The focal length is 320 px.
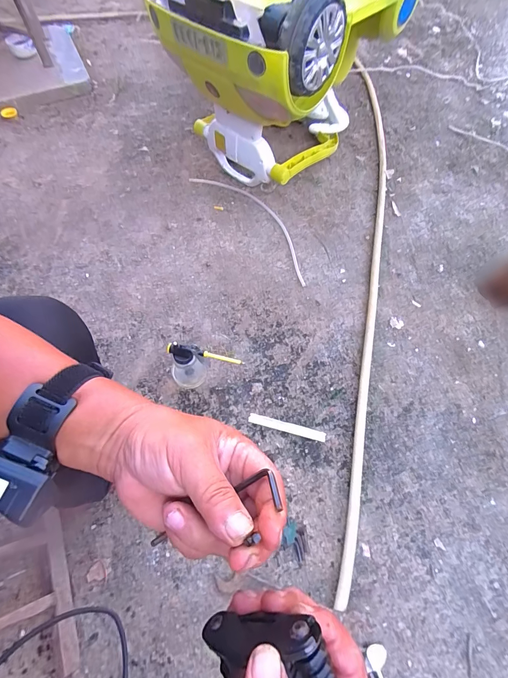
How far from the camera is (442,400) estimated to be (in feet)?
2.406

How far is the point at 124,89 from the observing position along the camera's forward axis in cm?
145.1

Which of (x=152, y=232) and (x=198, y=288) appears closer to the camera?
(x=198, y=288)

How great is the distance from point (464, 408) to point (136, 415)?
2.442 feet

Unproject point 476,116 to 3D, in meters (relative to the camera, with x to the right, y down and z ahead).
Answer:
(0.748, -0.748, 1.082)

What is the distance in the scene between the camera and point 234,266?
3.105 ft

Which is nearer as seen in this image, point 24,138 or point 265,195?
point 265,195

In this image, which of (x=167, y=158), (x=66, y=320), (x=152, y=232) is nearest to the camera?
(x=66, y=320)

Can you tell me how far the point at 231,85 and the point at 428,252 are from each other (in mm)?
666

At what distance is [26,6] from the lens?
170.4 centimetres

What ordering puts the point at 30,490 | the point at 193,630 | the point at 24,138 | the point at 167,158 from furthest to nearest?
1. the point at 24,138
2. the point at 167,158
3. the point at 193,630
4. the point at 30,490

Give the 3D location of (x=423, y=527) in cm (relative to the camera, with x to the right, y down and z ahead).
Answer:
(32.9, 36.6, 62.6)

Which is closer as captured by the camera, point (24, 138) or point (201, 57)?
point (201, 57)

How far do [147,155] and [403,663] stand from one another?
1.552 meters

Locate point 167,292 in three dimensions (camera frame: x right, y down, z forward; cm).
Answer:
(-24.7, -13.3, 92.4)

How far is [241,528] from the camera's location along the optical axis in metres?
0.182

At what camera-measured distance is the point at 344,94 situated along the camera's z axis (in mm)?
1167

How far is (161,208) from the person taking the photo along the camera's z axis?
1085mm

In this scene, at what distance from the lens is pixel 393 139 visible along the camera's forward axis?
3.522 ft

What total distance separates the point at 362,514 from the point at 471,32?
1.735 metres

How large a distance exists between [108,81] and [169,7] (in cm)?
100.3

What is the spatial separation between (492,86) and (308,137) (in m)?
0.666

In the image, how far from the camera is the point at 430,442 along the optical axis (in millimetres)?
699
